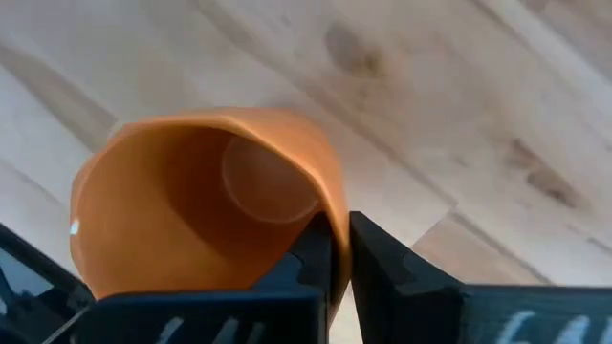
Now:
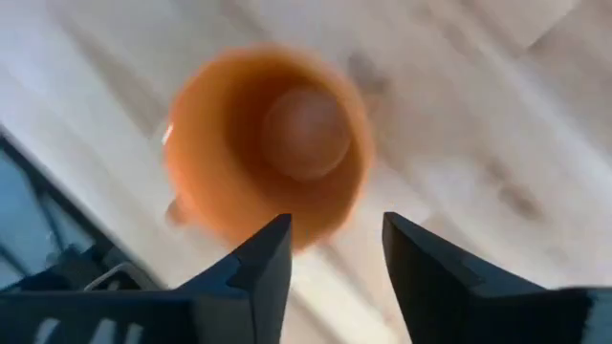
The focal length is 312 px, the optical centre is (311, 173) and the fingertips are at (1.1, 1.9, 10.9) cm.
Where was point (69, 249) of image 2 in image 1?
[22, 294]
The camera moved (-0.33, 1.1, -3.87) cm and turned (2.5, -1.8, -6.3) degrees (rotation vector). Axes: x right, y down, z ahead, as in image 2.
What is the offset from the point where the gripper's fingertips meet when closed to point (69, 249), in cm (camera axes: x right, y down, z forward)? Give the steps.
Match in image 1: (22, 294)
Lens distortion: small
Without the rotation = (22, 294) rotated by (-2.5, 1.8, 6.3) degrees = (23, 274)
Shift in x = 23 - 69 = -46 px
Pixels from centre = 23 - 311 = -288 px
Depth = (focal length × move right - pixels from centre × move ahead) / shift = (312 × (-0.33) - (-288) × (-3.87)) / (-46) = (-102.96 - 1114.56) / (-46) = -1217.52 / (-46) = 26.5 cm
Right of the camera ≈ -21.0 cm
Down from the camera ≈ 6.7 cm
From the fingertips = (right, down, depth) - fingertips = (-21.0, 6.7, 26.5) - (1.1, 1.9, 10.9) = (-22.1, 4.8, 15.6) cm
Between the fingers? no
